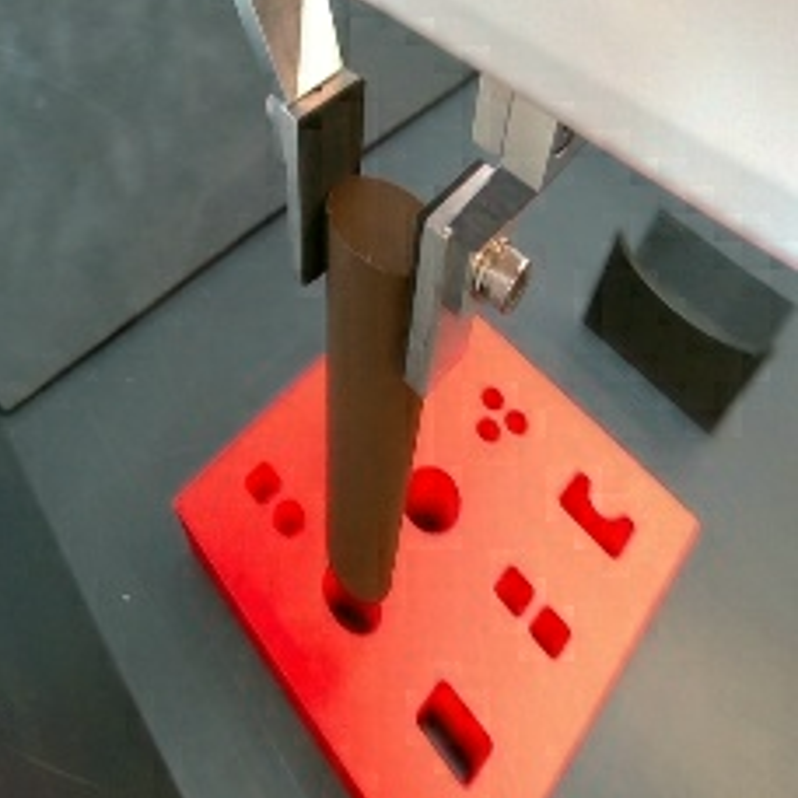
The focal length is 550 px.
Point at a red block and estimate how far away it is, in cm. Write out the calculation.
Position in the image: (537, 554)
Endpoints: (303, 717), (592, 427)
Apparent span = √((592 − 303)² + (717 − 427)²) = 409 px
Physical span ≈ 22.8 cm
Distance from the camera = focal length × physical span ÷ apparent span = 550 × 22.8 ÷ 409 = 30.7 cm
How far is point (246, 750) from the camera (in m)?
0.320
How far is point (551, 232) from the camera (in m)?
0.517
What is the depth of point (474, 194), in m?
0.107
